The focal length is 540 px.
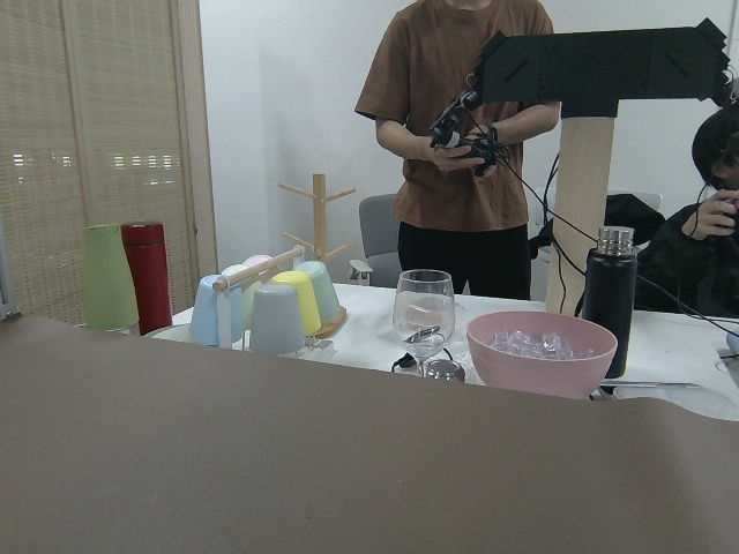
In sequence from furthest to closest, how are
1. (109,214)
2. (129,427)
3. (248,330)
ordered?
1. (109,214)
2. (248,330)
3. (129,427)

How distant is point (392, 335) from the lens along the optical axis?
1002 mm

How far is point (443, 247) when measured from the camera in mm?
1497

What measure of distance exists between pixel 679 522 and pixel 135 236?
769 mm

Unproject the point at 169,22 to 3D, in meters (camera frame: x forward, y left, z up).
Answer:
(1.731, 0.649, 0.833)

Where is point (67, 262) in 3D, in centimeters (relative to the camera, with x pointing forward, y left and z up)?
(148.0, 83.5, 4.8)

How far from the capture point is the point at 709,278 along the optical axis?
130.3 centimetres

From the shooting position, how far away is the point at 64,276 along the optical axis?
1.471m

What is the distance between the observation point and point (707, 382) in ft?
2.657

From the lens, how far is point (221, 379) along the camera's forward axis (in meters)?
0.579

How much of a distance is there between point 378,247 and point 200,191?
2.442 ft

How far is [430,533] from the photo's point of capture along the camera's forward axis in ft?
1.160

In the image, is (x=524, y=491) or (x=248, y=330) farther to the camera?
(x=248, y=330)

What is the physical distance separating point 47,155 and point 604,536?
1511 mm

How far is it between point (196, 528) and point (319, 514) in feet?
0.269

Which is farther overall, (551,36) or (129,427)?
(551,36)

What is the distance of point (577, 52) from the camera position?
0.991m

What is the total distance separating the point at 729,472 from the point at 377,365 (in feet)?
1.726

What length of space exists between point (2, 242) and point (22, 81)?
75.7 cm

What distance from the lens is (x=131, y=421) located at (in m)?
0.492

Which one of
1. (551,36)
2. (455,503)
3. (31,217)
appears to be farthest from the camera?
(31,217)

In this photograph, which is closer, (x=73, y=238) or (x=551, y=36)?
(x=551, y=36)

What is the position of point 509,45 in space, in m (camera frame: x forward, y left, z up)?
(1.028, -0.267, 0.450)
